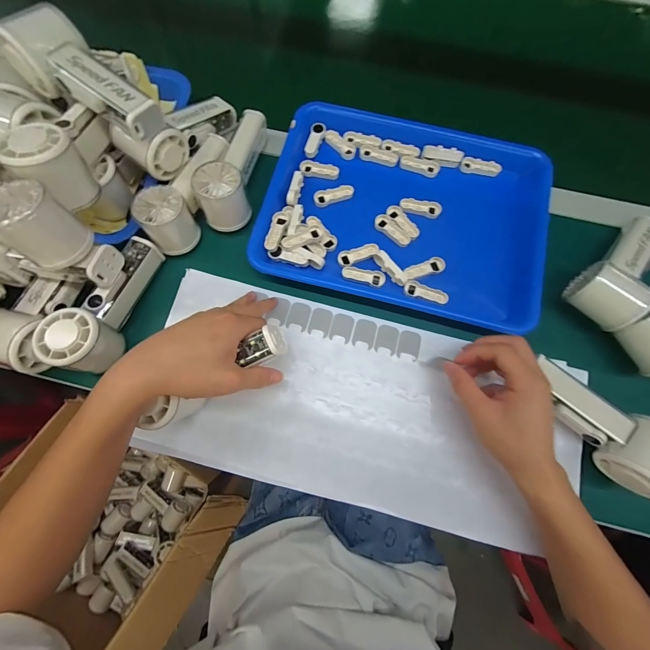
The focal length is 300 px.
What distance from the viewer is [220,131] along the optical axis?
1.314 feet

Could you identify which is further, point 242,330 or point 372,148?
point 372,148

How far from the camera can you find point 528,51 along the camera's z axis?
0.67 metres

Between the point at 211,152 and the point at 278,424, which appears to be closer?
the point at 278,424

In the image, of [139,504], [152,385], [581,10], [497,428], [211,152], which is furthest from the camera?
[139,504]

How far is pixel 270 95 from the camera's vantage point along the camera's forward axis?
964mm

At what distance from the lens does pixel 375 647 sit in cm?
30.2

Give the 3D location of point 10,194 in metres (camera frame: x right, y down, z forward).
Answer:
(-0.262, -0.109, 0.253)

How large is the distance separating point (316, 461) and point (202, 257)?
10.90 inches

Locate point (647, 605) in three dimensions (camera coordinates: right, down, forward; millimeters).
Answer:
(254, 221, 239)

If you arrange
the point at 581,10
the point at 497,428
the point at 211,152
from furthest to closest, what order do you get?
1. the point at 581,10
2. the point at 211,152
3. the point at 497,428

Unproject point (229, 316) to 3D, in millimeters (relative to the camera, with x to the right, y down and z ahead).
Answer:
(-84, -7, 266)

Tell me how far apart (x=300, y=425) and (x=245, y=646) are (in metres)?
0.21

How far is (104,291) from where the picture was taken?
1.045ft

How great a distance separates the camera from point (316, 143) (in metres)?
0.41

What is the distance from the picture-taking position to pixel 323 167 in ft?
1.30

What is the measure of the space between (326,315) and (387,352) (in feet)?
0.27

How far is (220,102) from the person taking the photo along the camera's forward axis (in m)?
0.40

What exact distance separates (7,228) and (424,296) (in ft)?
1.27

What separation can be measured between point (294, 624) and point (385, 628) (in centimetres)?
9.5

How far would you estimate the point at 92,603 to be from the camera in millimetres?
791

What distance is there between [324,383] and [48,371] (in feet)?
0.99

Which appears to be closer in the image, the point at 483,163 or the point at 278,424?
the point at 278,424
